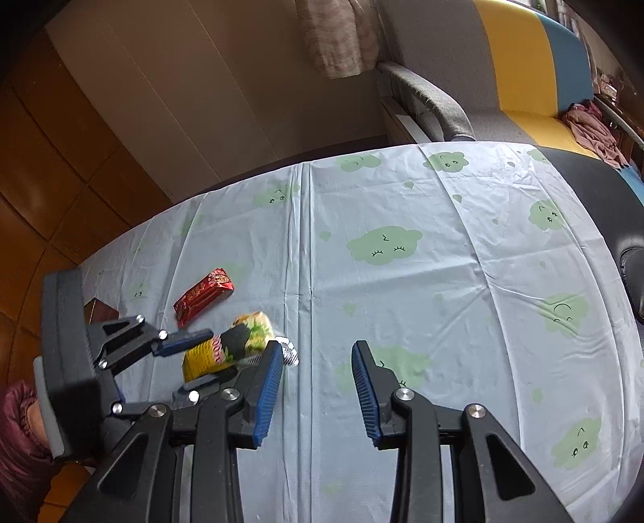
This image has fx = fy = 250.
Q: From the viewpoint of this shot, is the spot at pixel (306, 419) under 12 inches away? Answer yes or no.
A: Yes
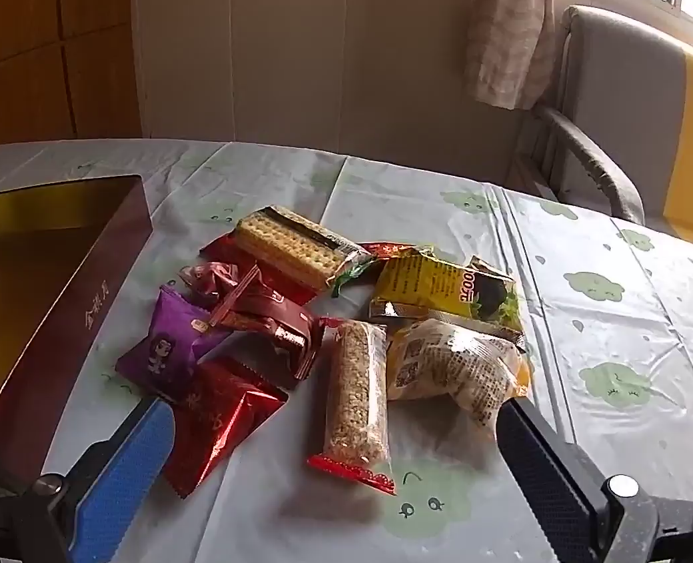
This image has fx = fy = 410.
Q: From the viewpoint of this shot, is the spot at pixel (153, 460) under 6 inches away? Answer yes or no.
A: Yes
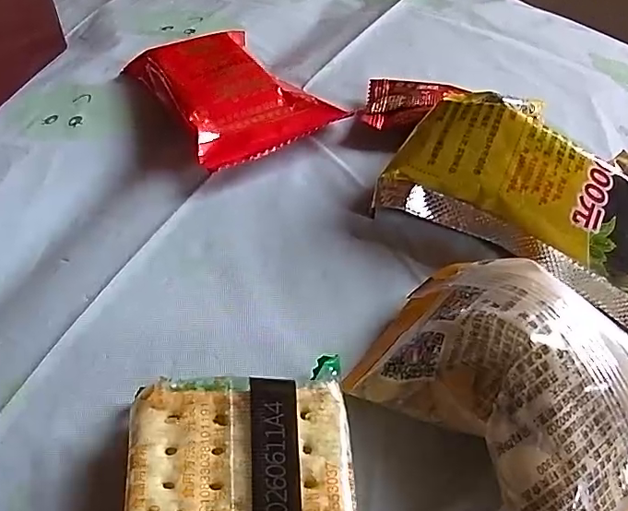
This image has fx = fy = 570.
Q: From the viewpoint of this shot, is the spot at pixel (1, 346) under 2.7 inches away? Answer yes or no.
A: No
